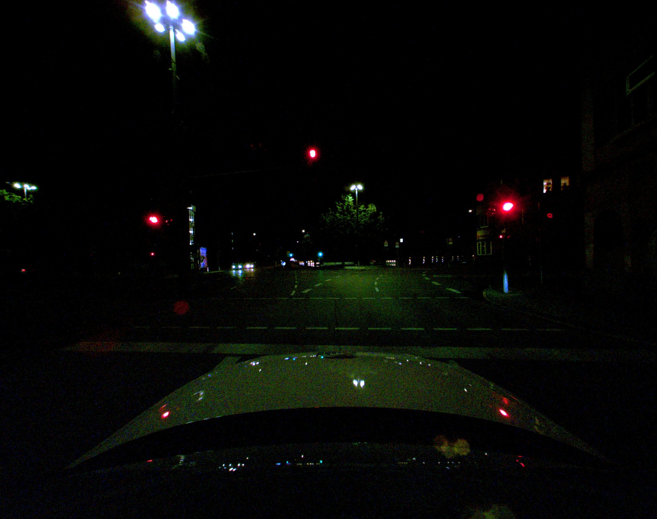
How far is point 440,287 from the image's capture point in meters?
12.1

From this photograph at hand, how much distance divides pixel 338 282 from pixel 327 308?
28.2 feet

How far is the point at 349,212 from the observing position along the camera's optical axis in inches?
1666

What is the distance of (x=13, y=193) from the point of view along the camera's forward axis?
2849 centimetres

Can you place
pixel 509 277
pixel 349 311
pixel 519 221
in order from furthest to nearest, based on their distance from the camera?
pixel 509 277
pixel 519 221
pixel 349 311

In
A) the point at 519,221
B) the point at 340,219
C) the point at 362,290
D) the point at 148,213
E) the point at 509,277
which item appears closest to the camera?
the point at 519,221

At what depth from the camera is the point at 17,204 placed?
93.6 ft

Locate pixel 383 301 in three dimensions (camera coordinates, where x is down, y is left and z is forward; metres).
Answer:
(1.52, -1.78, 8.66)

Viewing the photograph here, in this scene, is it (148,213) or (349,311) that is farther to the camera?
(148,213)

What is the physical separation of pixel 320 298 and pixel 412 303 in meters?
3.45

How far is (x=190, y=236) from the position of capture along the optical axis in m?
68.7

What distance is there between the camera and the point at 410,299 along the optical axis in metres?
9.01

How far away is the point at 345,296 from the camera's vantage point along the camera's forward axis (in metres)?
10.0

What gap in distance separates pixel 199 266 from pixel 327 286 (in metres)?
31.1

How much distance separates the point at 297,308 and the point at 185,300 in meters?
5.04

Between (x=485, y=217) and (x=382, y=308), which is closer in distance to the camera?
(x=382, y=308)

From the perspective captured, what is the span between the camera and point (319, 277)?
2012 cm

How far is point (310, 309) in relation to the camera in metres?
7.48

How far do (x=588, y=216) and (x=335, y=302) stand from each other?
8994mm

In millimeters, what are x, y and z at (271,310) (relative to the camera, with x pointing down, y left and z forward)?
(1585, 1912, 7567)

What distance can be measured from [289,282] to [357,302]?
9.64 metres

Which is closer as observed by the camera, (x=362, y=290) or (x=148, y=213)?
(x=362, y=290)

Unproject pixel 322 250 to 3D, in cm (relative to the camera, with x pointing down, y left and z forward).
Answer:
(-167, 253, 5675)
